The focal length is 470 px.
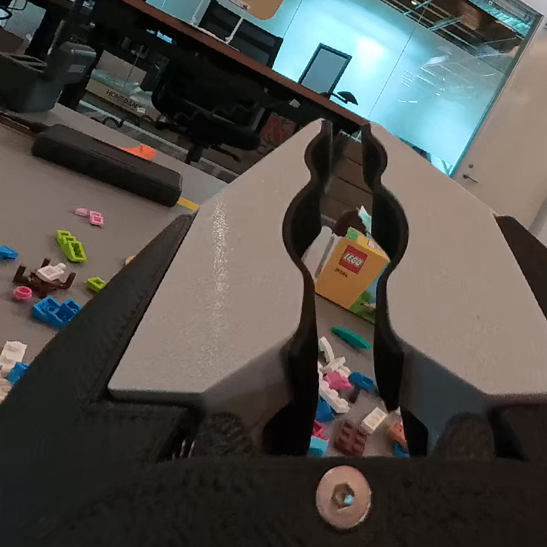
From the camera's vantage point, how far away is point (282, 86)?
1.65 meters

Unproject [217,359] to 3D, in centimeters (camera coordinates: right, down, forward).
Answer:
(-0.7, 1.1, 7.5)

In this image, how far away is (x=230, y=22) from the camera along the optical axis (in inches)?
95.61

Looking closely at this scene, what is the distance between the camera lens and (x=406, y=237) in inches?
3.48

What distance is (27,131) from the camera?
0.48 m

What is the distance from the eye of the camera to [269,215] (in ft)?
0.32

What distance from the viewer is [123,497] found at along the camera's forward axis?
0.06m

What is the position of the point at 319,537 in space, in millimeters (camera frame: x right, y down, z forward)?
(6, 25, 54)

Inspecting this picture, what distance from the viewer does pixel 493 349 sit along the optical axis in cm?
7.0

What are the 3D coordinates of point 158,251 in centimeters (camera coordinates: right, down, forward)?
(-2.0, -0.5, 9.3)

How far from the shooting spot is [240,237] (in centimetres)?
9.3

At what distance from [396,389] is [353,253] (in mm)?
360

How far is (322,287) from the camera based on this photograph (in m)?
0.45
